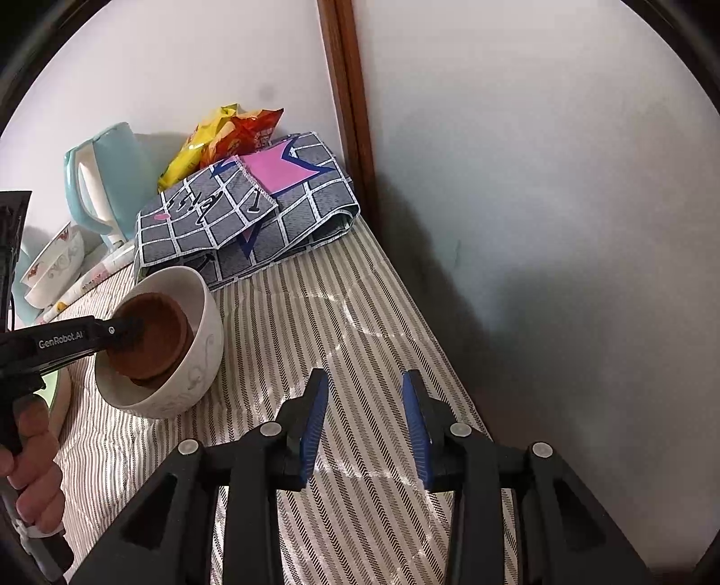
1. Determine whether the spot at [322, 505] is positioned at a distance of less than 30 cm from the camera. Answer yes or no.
yes
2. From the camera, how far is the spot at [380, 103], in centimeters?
36.4 cm
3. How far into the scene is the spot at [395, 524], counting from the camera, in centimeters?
12.3 cm
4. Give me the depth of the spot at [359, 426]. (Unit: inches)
6.4 in
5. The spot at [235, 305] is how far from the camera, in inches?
9.2 in
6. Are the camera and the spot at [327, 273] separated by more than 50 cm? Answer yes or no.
no
